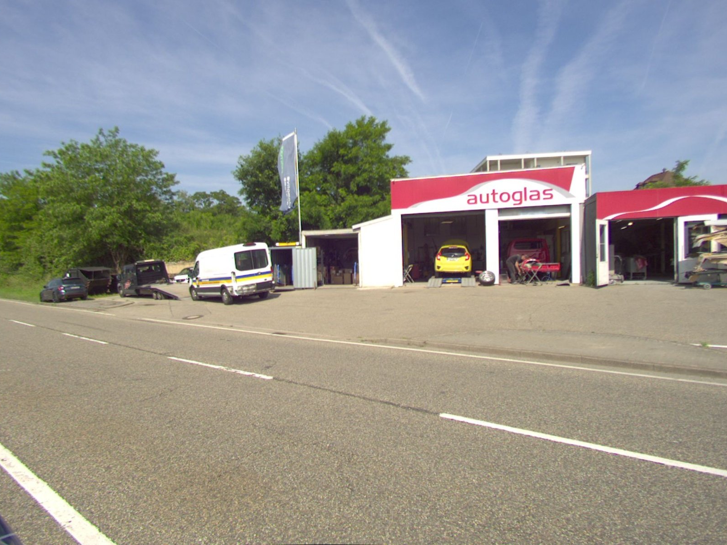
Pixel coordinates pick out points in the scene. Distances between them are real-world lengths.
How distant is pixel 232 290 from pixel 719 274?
707 inches

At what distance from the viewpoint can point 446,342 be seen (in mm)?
9684

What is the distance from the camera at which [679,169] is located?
28.5 meters

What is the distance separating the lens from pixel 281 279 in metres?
23.1

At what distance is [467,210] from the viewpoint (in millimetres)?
20353

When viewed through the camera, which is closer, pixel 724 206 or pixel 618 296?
pixel 618 296

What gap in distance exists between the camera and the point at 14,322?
52.2ft

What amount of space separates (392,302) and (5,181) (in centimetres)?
4757

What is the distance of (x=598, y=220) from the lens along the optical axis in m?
17.0

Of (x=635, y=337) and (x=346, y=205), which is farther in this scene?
(x=346, y=205)

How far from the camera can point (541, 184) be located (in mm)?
19694

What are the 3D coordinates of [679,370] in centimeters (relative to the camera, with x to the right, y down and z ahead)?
(468, 142, 714)

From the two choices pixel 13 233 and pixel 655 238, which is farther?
pixel 13 233

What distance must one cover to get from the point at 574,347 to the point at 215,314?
42.6 ft

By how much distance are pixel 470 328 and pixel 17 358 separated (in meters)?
10.1

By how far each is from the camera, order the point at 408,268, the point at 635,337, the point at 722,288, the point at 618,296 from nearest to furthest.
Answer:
the point at 635,337, the point at 618,296, the point at 722,288, the point at 408,268

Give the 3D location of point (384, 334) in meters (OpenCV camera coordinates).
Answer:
(0.51, 1.52, 11.43)

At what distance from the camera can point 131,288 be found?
2681 cm

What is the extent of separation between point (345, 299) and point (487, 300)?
5562 mm

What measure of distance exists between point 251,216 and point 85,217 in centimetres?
1378

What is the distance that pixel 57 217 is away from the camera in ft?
109

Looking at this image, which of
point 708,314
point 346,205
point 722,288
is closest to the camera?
point 708,314

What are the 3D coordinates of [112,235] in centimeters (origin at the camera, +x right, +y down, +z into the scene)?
(-1989, -284, 3451)
